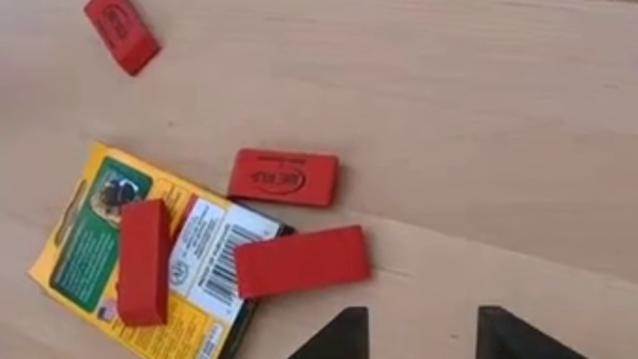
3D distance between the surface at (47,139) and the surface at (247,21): 12.1 cm
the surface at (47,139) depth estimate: 31.8 cm
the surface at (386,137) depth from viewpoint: 23.4 cm
